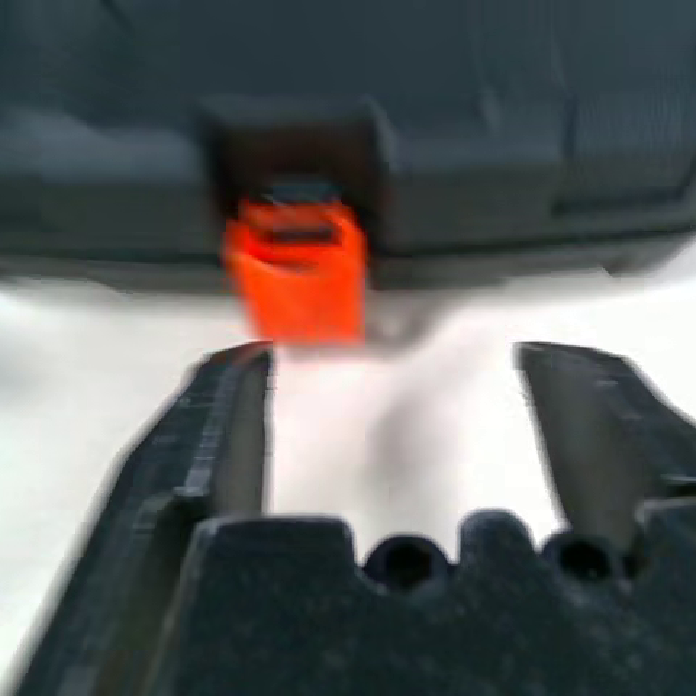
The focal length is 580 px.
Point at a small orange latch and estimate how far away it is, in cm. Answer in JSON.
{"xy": [296, 254], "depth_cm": 11.4}
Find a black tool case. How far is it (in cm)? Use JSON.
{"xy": [499, 138], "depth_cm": 10.8}
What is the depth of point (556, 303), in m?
0.15
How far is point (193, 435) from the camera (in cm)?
6.9
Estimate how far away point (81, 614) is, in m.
0.06
